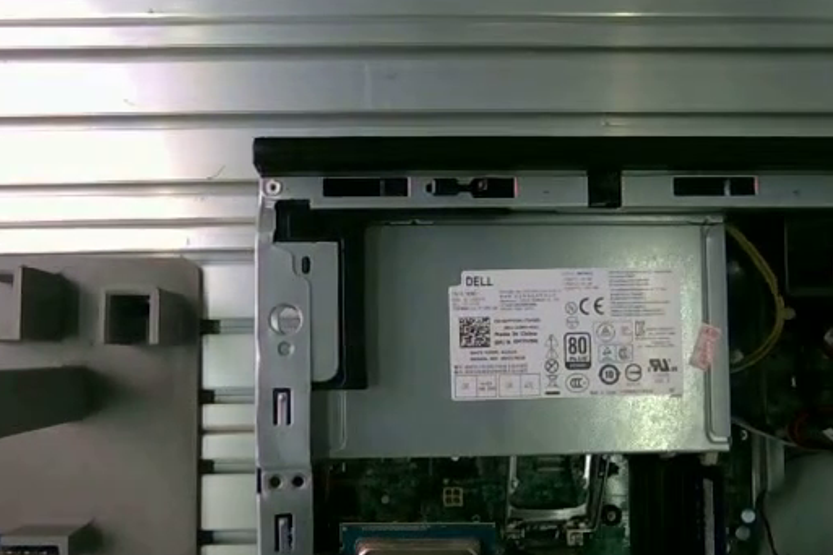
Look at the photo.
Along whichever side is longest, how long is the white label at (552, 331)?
approximately 0.08 m

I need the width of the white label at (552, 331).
approximately 0.04 m

